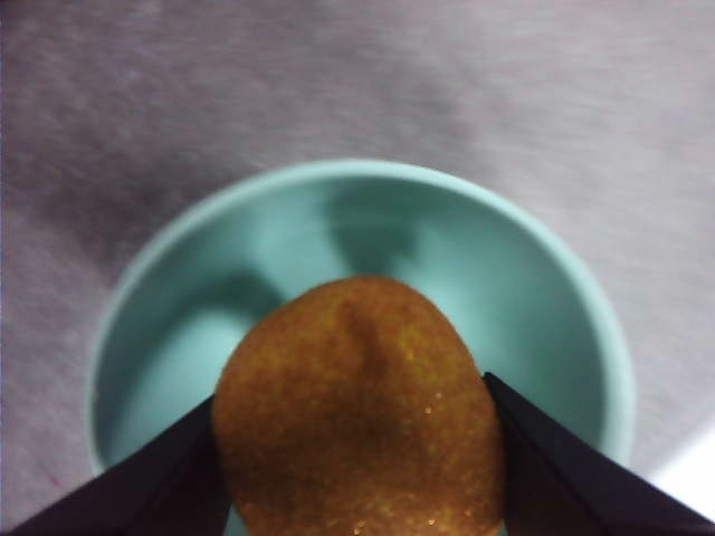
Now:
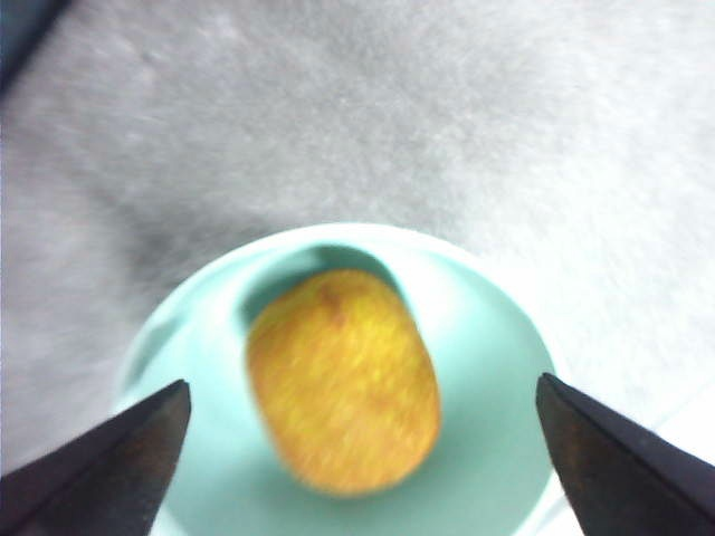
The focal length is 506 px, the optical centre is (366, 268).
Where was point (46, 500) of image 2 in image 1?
on the gripper
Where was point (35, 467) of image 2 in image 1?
on the gripper
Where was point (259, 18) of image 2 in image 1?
out of view
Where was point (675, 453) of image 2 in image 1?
on the gripper
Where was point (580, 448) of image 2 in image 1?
on the gripper
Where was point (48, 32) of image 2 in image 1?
out of view
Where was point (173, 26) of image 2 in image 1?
out of view
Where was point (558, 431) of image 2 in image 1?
on the gripper
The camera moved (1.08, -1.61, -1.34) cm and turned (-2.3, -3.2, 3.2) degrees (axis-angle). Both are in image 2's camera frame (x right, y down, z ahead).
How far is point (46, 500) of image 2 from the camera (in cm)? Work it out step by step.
Same point in image 1: it moves with the camera, so can't triangulate
Depth by eye ≈ 7.5 cm
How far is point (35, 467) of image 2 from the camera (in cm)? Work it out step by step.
Same point in image 1: it moves with the camera, so can't triangulate
Depth by eye ≈ 8.3 cm
